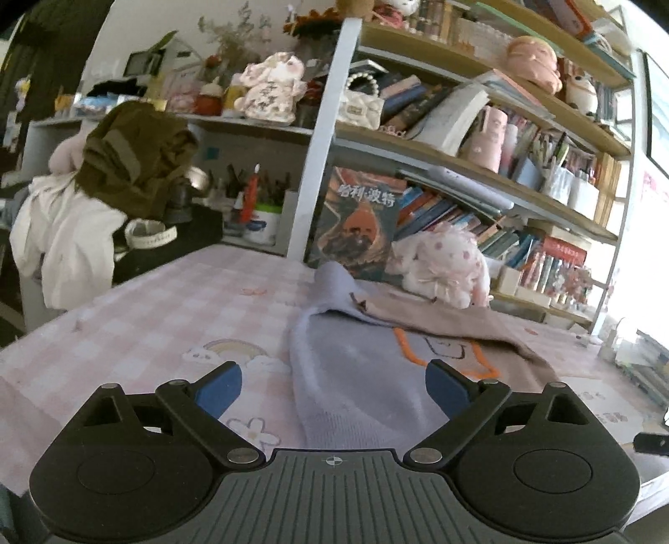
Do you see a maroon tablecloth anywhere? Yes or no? no
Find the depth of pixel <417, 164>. 756 millimetres
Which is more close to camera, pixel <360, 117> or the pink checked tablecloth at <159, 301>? the pink checked tablecloth at <159, 301>
